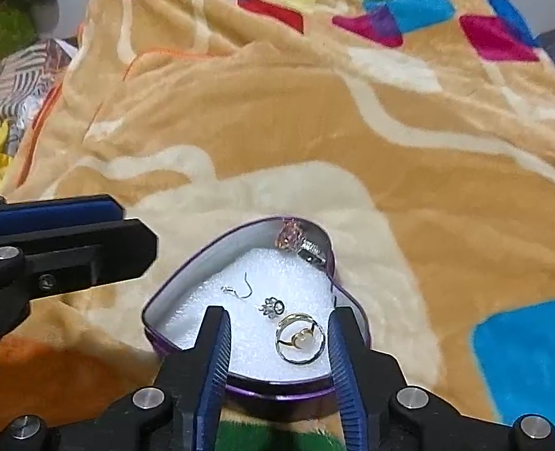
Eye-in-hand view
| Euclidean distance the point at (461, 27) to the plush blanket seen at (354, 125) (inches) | 16 |
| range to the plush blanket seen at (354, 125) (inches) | 11 |
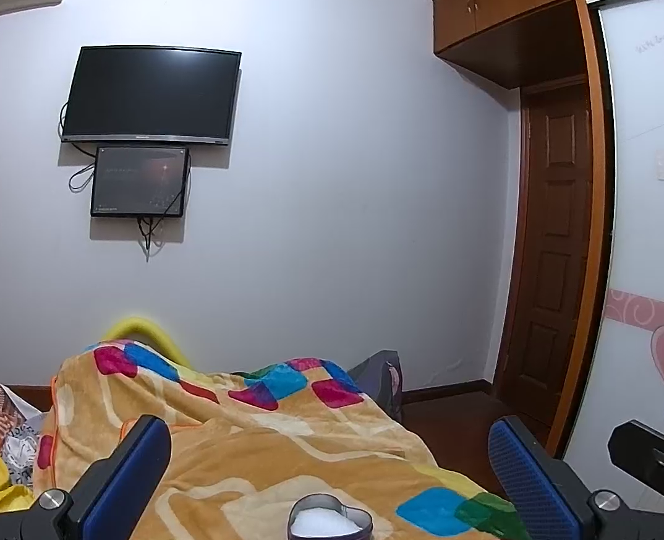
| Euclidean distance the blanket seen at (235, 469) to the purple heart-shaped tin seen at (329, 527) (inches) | 7 |
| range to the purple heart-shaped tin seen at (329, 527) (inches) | 14 |
